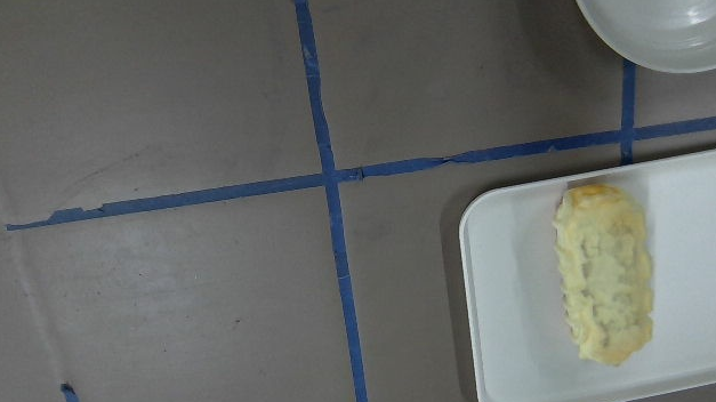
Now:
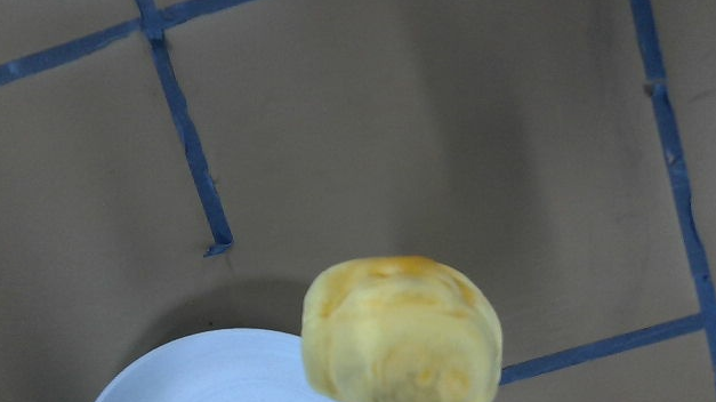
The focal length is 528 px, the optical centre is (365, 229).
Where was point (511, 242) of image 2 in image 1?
[185, 98]
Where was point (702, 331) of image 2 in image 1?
[323, 187]
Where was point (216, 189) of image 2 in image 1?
out of view
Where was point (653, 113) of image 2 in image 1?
[296, 17]
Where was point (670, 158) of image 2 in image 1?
[306, 53]
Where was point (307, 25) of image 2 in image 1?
out of view
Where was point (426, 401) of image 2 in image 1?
moved
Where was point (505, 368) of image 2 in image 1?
[178, 193]
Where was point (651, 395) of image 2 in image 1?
[284, 228]
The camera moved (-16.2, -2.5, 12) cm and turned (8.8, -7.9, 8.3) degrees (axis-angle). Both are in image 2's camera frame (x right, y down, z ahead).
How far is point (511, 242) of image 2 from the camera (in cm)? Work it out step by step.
Match in image 1: (185, 98)
Lens distortion: small
Without the rotation = (185, 98) rotated by (-8.8, 7.9, -8.3) degrees = (256, 205)
Disparity in x = 256 - 511 = -255 px
Pixels from centre = 256 - 365 = -109 px
Depth = (focal length * move right - pixels from centre * move ahead) / disparity = (528 * (-16.2) - (-109) * 12) / (-255) = (-8553.6 - (-1308)) / (-255) = -7245.6 / (-255) = 28.4 cm
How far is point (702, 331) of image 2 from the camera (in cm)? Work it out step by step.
Match in image 1: (323, 187)
Lens distortion: small
Without the rotation = (323, 187) rotated by (-8.8, 7.9, -8.3) degrees = (396, 269)
Disparity in x = 396 - 702 = -306 px
Pixels from centre = 396 - 365 = 31 px
Depth = (focal length * move right - pixels from centre * move ahead) / disparity = (528 * (-16.2) - 31 * 12) / (-306) = (-8553.6 - 372) / (-306) = -8925.6 / (-306) = 29.2 cm
